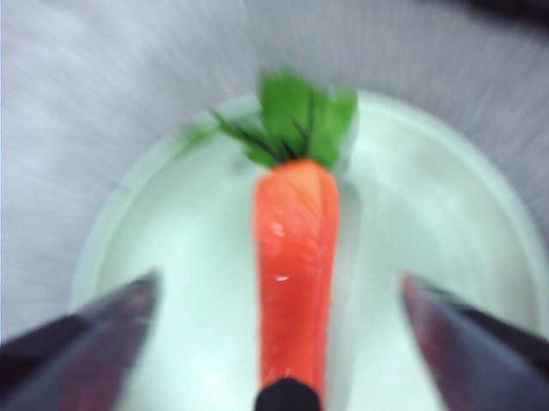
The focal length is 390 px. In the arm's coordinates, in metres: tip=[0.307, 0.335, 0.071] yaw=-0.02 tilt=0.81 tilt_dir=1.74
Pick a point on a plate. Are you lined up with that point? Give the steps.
Plate: at (430, 210)
Where the gripper would land, going straight down: (289, 289)
Error right in the picture ≈ 0.061 m
Error up in the picture ≈ 0.040 m
Picture right, in the arm's axes = (cos(yaw), sin(yaw)) = (cos(-0.02), sin(-0.02)) = (1.000, -0.020)
Picture up, in the arm's axes = (-sin(yaw), cos(yaw)) = (0.020, 1.000)
Move = error right · picture right + error up · picture up = 0.061 · (1.000, -0.020) + 0.040 · (0.020, 1.000) = (0.062, 0.039) m
Goal = tip + move = (0.307, 0.335) + (0.062, 0.039) = (0.369, 0.374) m
Length of the move = √(0.062² + 0.039²) = 0.073 m
Lined up (within 0.02 m)? 0.073 ≥ 0.02, so no
